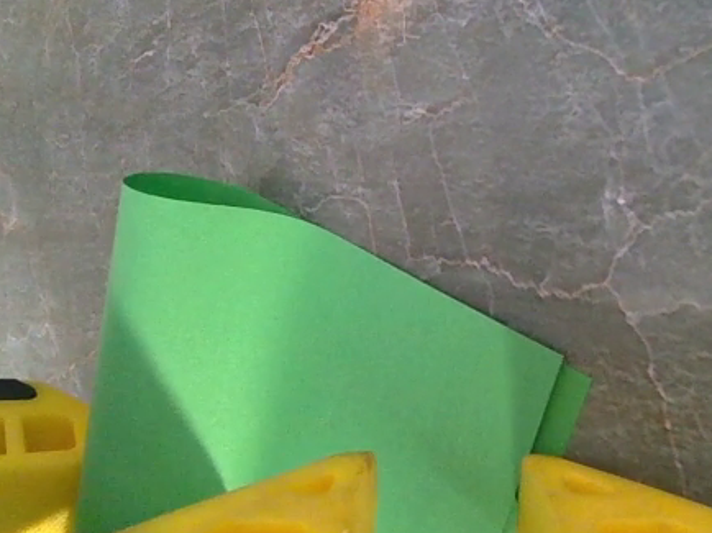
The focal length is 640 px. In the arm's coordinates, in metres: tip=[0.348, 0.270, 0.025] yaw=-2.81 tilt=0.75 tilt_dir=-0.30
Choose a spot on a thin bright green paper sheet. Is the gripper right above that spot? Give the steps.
Thin bright green paper sheet: at (266, 348)
Spot straight below the gripper: (473, 470)
Gap right in the image ≈ -0.044 m
Gap up in the image ≈ 0.014 m
Image right, in the arm's axes = (cos(yaw), sin(yaw)) = (cos(-2.81), sin(-2.81)) = (-0.946, -0.326)
Image up, in the arm's axes = (-sin(yaw), cos(yaw)) = (0.326, -0.946)
Move = gap right · image right + gap up · image up = -0.044 · (-0.946, -0.326) + 0.014 · (0.326, -0.946) = (0.046, 0.001) m
Target = tip + move = (0.348, 0.270) + (0.046, 0.001) = (0.394, 0.271) m
Length of the move = √(0.046² + 0.001²) = 0.046 m
Lined up (within 0.02 m)? 0.046 ≥ 0.02, so no
